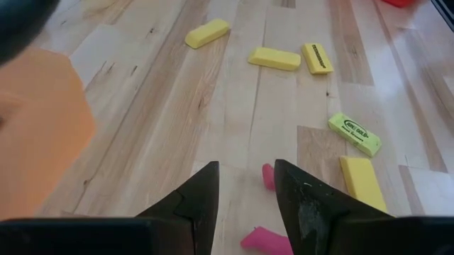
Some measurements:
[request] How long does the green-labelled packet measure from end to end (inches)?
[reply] Around 2.0 in
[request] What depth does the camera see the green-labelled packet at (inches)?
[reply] Around 8.4 in
